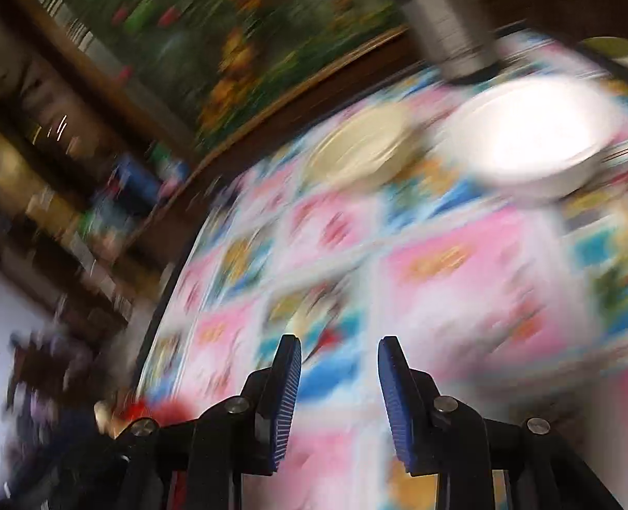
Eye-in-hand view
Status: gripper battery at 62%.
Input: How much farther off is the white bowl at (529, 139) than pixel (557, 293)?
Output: about 8.3 centimeters
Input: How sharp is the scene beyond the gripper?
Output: Blurry, with motion blur
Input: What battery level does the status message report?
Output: The status message reports a battery level of 62%.
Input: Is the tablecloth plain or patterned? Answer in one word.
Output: Patterned
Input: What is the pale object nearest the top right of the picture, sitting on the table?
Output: It is a white bowl.
